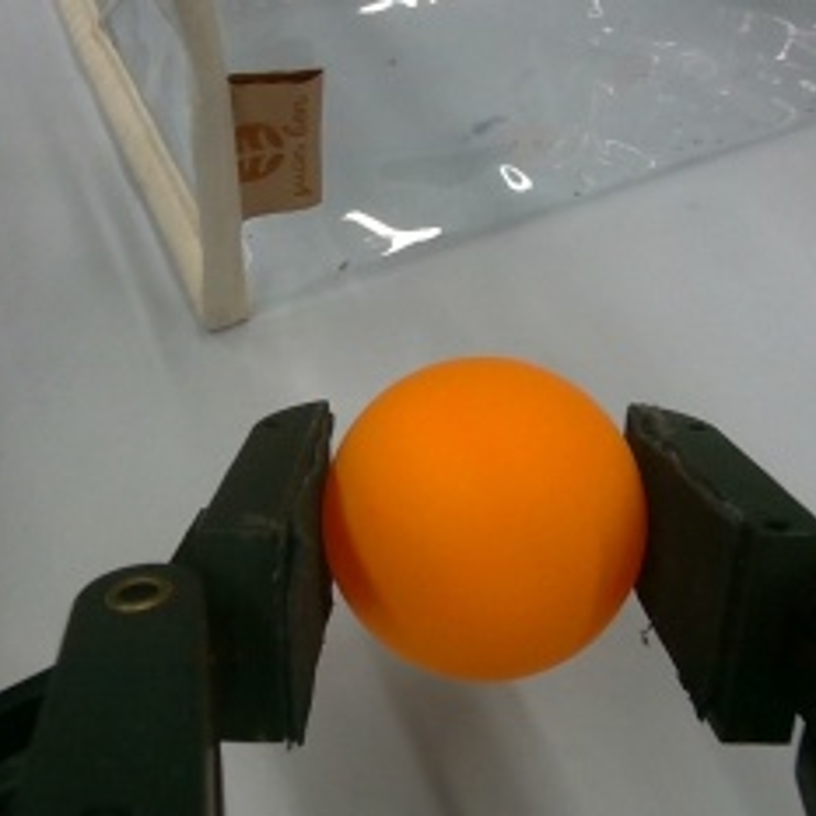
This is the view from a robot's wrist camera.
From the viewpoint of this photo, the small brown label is 0.140 m away.
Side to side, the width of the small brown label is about 0.016 m.
